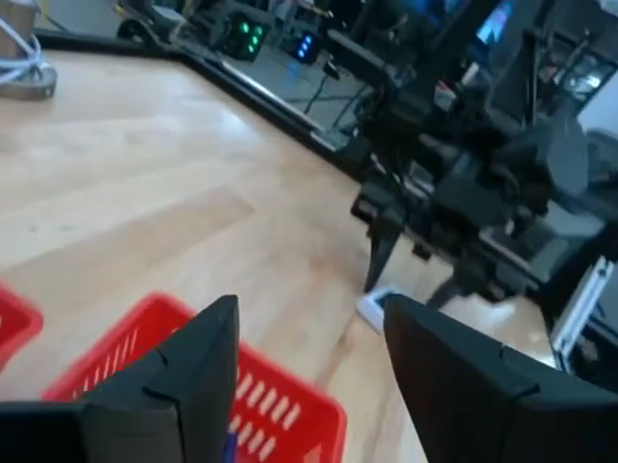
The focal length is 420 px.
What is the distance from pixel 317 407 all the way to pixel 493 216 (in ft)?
0.844

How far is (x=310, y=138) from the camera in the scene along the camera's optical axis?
2.298 feet

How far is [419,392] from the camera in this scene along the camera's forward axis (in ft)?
0.287

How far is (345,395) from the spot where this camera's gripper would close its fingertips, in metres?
0.221

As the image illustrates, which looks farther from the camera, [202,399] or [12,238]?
[12,238]

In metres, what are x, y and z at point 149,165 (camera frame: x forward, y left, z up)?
(0.412, 0.162, 0.068)

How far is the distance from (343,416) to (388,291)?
0.249 meters

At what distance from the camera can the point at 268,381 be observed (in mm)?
207

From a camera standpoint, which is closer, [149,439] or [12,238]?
[149,439]

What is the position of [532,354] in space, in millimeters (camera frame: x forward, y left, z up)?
(533, -272, -151)

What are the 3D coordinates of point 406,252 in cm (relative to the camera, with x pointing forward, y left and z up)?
(58.3, -13.0, -2.9)

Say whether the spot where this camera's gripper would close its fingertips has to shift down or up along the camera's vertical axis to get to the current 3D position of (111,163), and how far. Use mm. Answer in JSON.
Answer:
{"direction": "up", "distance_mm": 84}

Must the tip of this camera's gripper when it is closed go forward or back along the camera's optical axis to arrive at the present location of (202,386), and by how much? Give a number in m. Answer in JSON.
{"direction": "back", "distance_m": 0.041}

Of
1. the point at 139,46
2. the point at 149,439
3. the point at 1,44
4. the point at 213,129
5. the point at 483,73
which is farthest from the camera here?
the point at 139,46

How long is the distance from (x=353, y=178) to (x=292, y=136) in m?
0.124

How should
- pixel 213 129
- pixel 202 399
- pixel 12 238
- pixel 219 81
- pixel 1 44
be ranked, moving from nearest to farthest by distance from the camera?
1. pixel 202 399
2. pixel 12 238
3. pixel 1 44
4. pixel 213 129
5. pixel 219 81

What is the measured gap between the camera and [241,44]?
4778 mm

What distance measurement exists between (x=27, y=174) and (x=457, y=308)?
47.9 centimetres

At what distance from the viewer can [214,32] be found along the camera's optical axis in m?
4.611

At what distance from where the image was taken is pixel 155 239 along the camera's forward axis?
1.075ft

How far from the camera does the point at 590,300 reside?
23.54 inches

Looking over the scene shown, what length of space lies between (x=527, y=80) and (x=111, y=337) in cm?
48.6

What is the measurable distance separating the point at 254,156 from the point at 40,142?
10.90 inches

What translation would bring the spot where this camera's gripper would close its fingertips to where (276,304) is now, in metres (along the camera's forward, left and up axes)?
(0.237, 0.028, -0.040)

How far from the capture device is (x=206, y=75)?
73.3cm

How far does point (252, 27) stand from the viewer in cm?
474.6

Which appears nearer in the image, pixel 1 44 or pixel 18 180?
pixel 18 180
